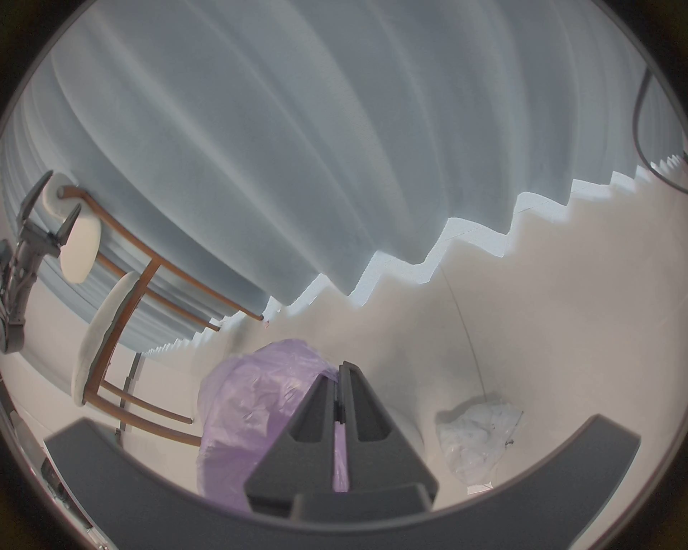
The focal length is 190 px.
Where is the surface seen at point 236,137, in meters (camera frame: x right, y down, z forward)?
(-0.149, -0.193, 0.201)

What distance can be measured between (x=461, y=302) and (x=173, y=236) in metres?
0.691

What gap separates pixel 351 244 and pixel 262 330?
425mm

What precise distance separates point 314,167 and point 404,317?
0.334 m

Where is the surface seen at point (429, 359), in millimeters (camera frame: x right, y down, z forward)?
(154, 151, 295)

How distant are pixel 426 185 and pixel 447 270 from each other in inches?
7.35

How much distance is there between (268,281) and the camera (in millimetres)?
477

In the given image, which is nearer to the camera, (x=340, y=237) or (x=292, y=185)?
(x=292, y=185)

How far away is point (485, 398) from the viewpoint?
20.9cm

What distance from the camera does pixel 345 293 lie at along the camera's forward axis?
43.7 centimetres

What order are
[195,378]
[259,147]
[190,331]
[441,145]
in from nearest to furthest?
1. [259,147]
2. [441,145]
3. [195,378]
4. [190,331]

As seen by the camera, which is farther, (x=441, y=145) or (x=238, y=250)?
(x=238, y=250)

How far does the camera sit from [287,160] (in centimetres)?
26.1

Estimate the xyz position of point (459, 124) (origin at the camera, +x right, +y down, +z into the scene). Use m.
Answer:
(0.186, -0.240, 0.213)

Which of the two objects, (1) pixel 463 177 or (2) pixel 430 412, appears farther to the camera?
(1) pixel 463 177

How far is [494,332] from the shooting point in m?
0.258

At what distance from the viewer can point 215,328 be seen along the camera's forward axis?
0.749 meters

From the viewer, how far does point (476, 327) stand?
280 mm

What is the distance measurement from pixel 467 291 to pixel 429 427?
0.256 m

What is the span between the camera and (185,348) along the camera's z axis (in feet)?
2.894

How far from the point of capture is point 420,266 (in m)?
0.418

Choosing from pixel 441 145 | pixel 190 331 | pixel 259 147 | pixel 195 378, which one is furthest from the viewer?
pixel 190 331

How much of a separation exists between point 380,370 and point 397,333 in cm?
8.0
